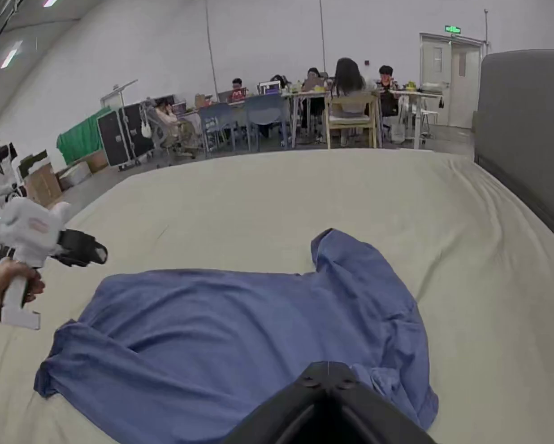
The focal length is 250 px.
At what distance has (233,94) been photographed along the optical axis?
3.846m

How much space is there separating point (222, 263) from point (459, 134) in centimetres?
552.1

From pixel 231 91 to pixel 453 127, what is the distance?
490.9 cm

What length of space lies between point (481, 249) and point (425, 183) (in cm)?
36.5

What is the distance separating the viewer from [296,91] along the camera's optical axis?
11.535 ft

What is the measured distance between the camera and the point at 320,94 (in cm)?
318.1

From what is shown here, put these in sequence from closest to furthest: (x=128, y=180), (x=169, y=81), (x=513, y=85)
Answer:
1. (x=513, y=85)
2. (x=128, y=180)
3. (x=169, y=81)

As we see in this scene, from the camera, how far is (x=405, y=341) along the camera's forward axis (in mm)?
252

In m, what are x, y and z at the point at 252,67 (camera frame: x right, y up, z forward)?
(-0.711, 3.565, 5.305)

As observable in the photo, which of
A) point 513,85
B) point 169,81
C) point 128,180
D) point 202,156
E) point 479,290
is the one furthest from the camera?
point 169,81

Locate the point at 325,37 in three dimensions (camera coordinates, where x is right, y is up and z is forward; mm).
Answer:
(815, 4038, 4605)

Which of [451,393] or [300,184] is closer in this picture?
[451,393]

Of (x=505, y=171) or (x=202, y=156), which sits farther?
(x=202, y=156)

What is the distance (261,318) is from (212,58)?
666.7cm

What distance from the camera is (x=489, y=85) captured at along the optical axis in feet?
2.307

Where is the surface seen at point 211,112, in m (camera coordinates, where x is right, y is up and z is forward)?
(-0.944, 1.529, 3.353)

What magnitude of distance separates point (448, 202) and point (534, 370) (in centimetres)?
50.2

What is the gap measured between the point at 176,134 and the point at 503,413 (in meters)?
4.392

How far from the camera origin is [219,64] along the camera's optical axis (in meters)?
5.416

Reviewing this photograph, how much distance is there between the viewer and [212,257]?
0.535 m

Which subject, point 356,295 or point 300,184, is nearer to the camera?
point 356,295

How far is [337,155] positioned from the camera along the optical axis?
1084 mm

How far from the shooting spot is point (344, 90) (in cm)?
233.4
